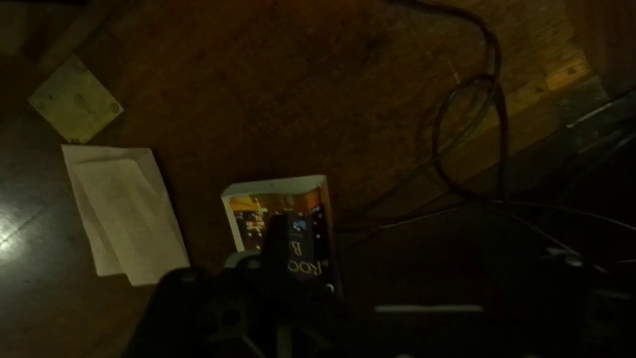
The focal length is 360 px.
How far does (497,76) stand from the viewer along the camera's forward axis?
0.338 meters

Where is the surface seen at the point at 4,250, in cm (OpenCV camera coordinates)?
(-40.3, 8.9, 46.6)

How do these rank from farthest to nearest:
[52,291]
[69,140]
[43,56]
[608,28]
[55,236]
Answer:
[52,291] > [55,236] > [69,140] > [43,56] > [608,28]

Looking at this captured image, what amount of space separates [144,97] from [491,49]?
13.29 inches

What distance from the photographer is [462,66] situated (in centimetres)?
33.7

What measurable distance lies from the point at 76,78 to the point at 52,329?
1.229 feet

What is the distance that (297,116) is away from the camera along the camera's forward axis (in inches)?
14.47

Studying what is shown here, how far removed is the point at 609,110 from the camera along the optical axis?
345mm

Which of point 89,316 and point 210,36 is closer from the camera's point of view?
point 210,36

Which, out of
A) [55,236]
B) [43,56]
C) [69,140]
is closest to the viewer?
[43,56]

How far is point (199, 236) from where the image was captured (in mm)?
437

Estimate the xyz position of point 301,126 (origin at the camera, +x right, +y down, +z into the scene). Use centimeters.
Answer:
(-1.9, -5.6, 37.1)

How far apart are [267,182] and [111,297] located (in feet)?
0.933

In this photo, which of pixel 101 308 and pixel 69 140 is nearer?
pixel 69 140

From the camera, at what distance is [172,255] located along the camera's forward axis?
0.445 meters

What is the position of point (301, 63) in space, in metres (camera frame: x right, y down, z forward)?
(-0.018, -0.111, 0.346)

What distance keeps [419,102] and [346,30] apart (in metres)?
0.097

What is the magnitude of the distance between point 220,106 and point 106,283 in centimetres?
29.4

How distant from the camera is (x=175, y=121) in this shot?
380 mm

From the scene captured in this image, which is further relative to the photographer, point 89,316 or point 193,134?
point 89,316

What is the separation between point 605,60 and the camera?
327 millimetres

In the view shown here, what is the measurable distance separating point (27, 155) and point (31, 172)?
0.021m

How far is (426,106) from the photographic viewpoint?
0.354 m
